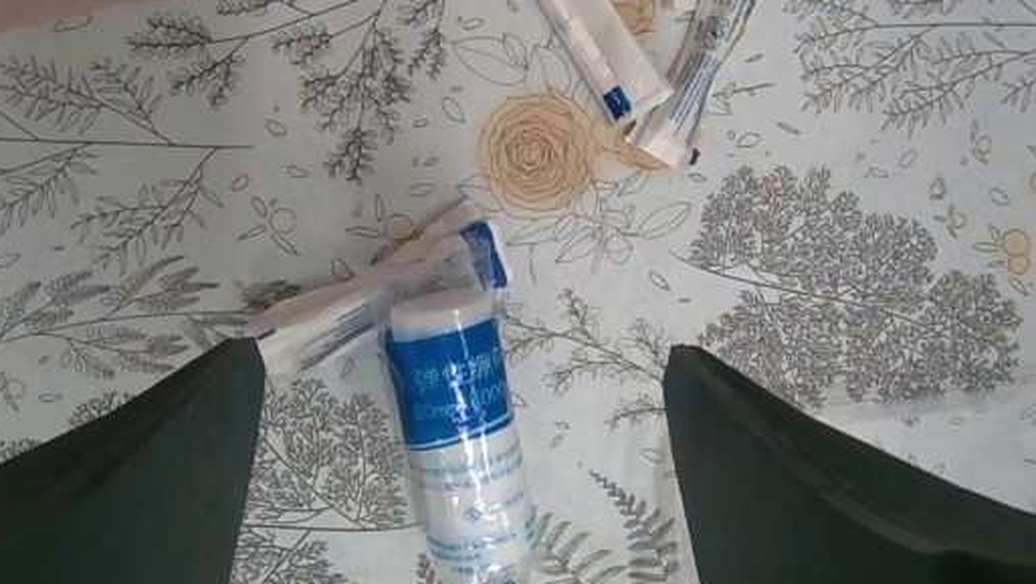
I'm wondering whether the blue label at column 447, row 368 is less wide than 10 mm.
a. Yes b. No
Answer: b
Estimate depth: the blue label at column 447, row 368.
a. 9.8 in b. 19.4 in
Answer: a
